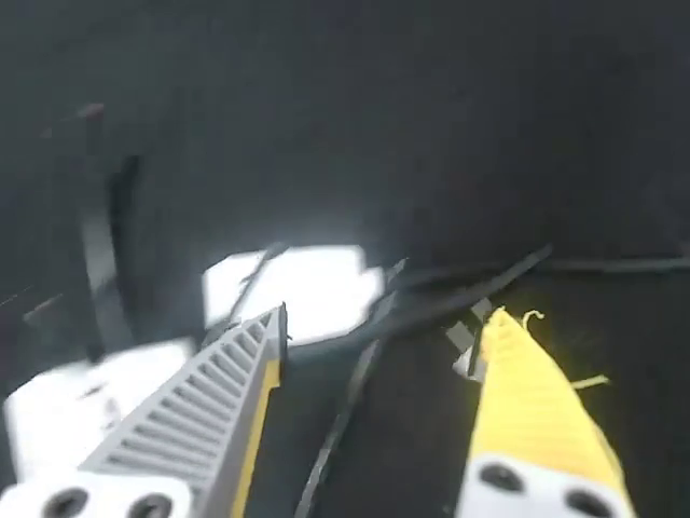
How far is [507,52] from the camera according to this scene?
7.22 inches

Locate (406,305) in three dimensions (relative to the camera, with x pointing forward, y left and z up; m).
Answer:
(0.173, -0.026, -0.019)

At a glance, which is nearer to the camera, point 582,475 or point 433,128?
point 582,475

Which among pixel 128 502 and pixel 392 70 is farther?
pixel 392 70

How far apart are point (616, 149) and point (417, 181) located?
76 mm

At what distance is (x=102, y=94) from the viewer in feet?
0.570

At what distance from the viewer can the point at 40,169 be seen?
6.74 inches

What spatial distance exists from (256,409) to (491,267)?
4.25 inches

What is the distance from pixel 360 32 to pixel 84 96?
0.332 feet

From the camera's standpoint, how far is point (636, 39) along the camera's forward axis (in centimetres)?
18.6

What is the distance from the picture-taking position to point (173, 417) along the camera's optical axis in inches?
3.48

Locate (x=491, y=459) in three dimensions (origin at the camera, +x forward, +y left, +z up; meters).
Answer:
(0.077, -0.025, -0.032)

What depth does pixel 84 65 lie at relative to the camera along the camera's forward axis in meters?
0.174

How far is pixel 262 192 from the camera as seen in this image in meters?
0.175

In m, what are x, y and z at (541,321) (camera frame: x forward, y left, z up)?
(0.177, -0.076, -0.025)

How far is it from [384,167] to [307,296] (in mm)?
54

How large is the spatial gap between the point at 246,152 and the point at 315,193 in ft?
0.094

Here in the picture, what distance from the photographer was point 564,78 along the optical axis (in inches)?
7.24

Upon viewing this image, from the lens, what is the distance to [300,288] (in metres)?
0.173

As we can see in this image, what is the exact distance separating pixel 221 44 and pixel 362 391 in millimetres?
133

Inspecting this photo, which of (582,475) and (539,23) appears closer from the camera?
(582,475)
